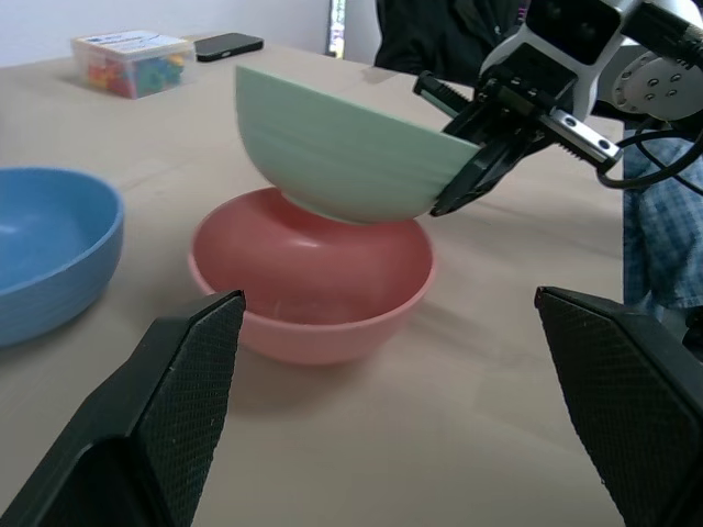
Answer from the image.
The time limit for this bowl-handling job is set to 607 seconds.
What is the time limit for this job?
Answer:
The time limit is 607 seconds.
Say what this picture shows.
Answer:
A robot gripper is holding a green bowl above a pink bowl on a table, with a blue bowl nearby.
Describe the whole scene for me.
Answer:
A robot gripper holds a tilted pale green bowl over a pink bowl on a light-coloured table, with a blue bowl off to the left. Farther back on the table are a clear plastic box of colourful items and a dark phone. Two black gripper fingers reach in from the bottom corners of the view, and part of a person's clothing seems to be visible on the right.
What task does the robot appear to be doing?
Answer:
Stacking or unstacking bowls
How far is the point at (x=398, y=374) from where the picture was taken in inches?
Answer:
9.4
